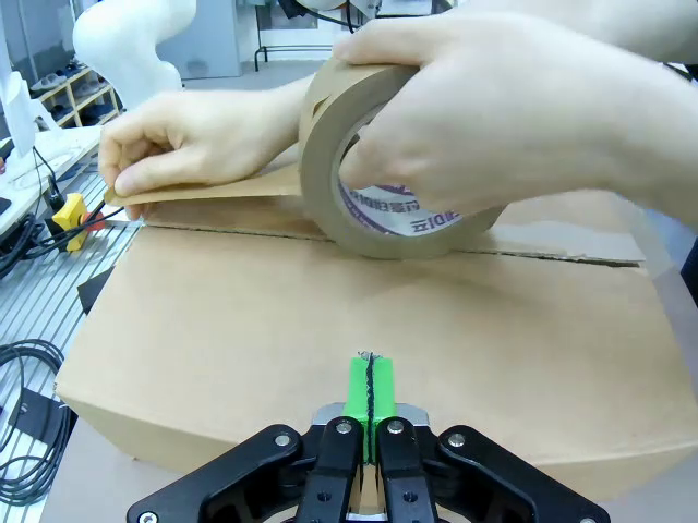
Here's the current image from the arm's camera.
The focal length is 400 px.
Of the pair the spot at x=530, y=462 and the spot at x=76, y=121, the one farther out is the spot at x=76, y=121.
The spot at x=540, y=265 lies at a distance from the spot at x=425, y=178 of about 4.5 inches.
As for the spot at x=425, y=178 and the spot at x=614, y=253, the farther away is the spot at x=614, y=253.
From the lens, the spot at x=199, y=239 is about 9.2 inches away.
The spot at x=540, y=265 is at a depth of 8.5 inches.
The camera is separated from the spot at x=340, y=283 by 7.9 inches.
